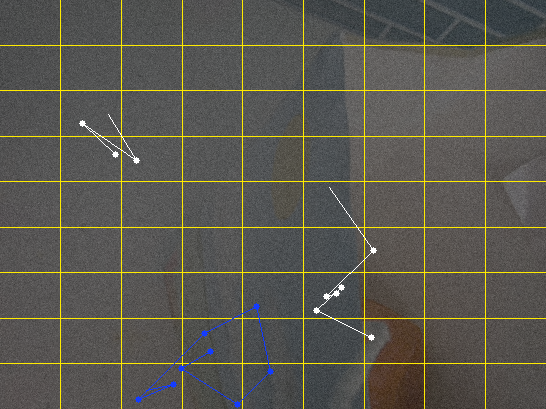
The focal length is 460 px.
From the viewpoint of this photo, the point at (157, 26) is 17.8in away.
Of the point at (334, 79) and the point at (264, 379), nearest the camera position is the point at (334, 79).
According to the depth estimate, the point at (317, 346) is 5.2in from the camera.
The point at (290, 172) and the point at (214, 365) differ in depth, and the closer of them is the point at (290, 172).
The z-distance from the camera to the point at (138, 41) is 17.3in.
